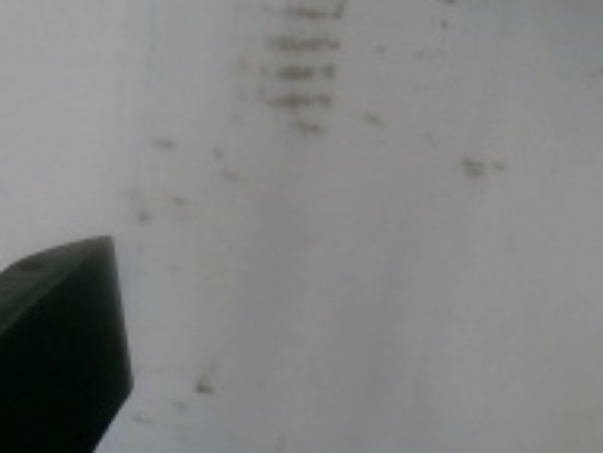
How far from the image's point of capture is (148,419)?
11.74 inches

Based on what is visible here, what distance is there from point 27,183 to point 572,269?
226 millimetres

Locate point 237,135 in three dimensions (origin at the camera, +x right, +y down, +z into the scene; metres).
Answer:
(-0.025, -0.036, 0.282)

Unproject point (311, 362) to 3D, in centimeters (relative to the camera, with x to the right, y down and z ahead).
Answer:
(0.4, 5.6, 28.2)

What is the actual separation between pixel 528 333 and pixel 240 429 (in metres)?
0.125

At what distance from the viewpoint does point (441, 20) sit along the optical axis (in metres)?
0.263

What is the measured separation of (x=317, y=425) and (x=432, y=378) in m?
0.052

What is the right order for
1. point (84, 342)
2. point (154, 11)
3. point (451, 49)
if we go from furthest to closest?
point (154, 11)
point (451, 49)
point (84, 342)

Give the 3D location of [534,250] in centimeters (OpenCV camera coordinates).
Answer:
(9.1, 0.9, 26.2)

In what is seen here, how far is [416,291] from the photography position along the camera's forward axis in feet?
0.893

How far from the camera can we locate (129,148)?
0.291 metres

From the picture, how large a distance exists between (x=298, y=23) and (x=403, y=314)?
122 millimetres

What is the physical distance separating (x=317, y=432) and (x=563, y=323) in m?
0.109

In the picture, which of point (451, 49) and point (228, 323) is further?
point (228, 323)

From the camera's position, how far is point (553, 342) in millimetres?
263

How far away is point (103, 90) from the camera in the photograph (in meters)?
0.291

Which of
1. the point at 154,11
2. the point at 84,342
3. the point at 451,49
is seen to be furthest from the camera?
the point at 154,11

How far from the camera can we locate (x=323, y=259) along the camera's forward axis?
278 mm

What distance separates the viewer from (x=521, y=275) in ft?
0.865

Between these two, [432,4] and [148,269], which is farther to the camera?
[148,269]

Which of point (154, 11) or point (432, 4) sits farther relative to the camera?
point (154, 11)

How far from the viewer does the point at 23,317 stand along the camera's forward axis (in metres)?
0.079

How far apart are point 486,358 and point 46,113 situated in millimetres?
207
